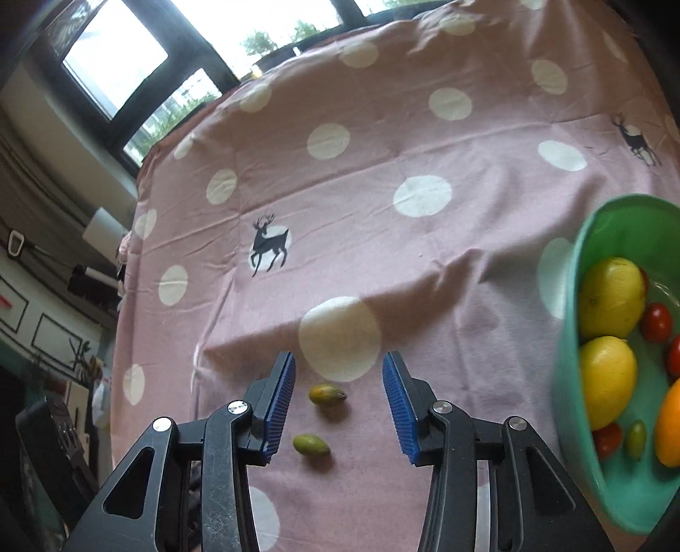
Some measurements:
How far away does the spot at <353, 198> sit from the point where this was shot (metres)? Answer in JSON. Answer: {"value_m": 0.302}
Determine whether the spot at <358, 484> is located at a distance greater than 0.066 m from the camera. Answer in JSON. Answer: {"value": true}
depth of the spot at <301, 102> relative to the spot at <310, 347>, how much more
(Unit: metres) Answer in JSON. Answer: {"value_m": 0.141}
Depth reading at the spot at <502, 455> (metres)? Answer in JSON. Answer: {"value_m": 0.059}
